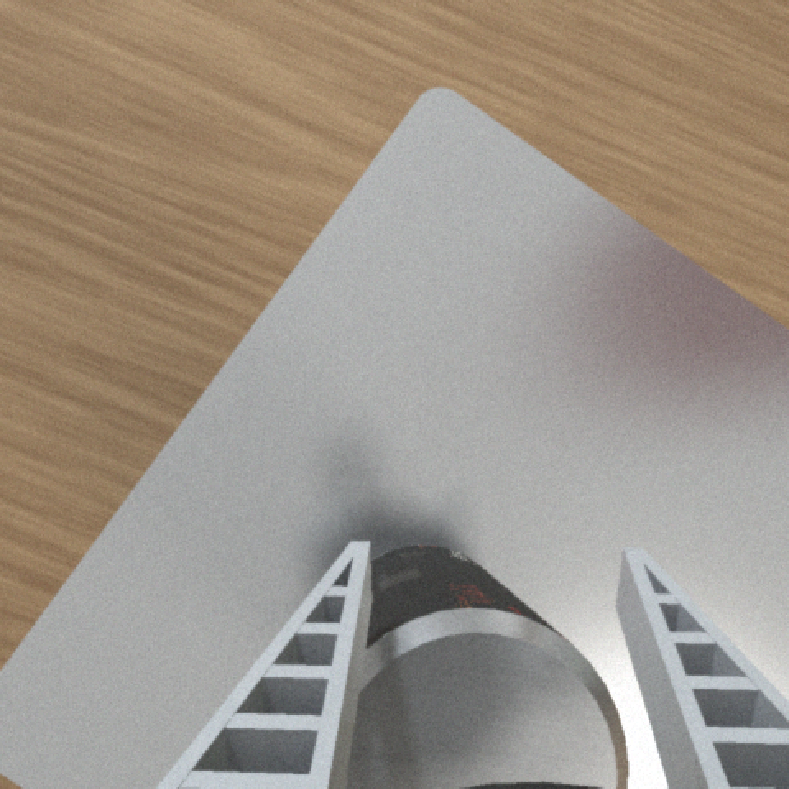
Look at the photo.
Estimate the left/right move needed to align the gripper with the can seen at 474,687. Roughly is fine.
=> left 4 mm
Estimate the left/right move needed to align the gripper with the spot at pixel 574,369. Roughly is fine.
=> right 37 mm
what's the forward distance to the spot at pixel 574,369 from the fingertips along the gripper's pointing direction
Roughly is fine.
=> 141 mm
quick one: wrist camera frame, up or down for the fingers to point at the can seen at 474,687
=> down
